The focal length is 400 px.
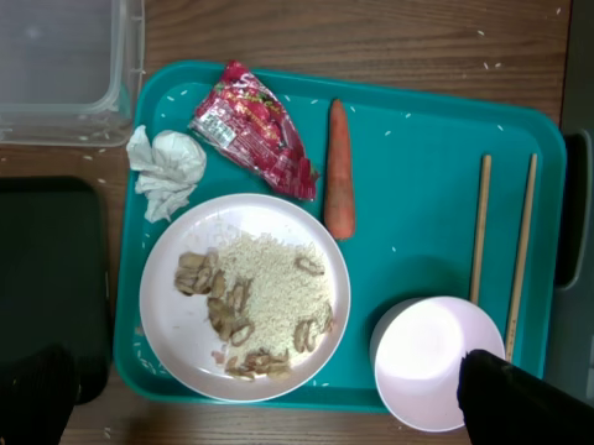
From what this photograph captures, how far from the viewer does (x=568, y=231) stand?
0.406m

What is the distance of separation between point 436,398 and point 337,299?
0.430 ft

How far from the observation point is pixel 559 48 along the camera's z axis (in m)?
0.427

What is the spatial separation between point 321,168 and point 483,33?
0.216 meters

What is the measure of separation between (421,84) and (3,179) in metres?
0.397

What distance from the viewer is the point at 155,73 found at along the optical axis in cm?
35.7

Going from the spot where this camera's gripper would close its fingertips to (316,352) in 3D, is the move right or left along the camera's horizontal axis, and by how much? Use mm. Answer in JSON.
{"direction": "right", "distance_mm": 25}

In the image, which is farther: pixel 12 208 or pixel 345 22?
pixel 345 22

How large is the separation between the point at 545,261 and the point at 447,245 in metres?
0.101

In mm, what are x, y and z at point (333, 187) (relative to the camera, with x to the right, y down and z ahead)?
(32, -31, 362)

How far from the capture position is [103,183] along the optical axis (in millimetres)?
350

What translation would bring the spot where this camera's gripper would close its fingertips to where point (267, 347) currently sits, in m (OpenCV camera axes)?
(-0.019, 0.081, 0.271)

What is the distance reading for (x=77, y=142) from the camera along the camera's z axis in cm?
34.5

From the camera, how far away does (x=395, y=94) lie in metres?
0.380

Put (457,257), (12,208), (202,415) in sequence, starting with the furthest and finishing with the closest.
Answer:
(457,257) → (202,415) → (12,208)

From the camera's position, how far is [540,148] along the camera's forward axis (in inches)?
16.50

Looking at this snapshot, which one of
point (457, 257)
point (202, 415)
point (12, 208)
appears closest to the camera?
point (12, 208)

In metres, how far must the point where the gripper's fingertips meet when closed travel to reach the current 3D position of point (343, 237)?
0.274

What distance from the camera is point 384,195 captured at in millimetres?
393

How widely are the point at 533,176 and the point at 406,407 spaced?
26.0cm

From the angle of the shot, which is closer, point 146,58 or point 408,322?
point 146,58

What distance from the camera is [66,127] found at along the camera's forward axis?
30.6cm

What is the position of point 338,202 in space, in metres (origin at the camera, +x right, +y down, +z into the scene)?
(0.036, -0.018, 0.360)

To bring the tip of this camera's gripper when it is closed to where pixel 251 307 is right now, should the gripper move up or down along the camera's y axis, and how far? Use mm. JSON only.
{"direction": "down", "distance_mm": 43}

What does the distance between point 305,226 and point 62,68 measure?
25.7 cm

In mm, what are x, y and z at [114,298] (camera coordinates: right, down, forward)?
(-166, 69, 353)
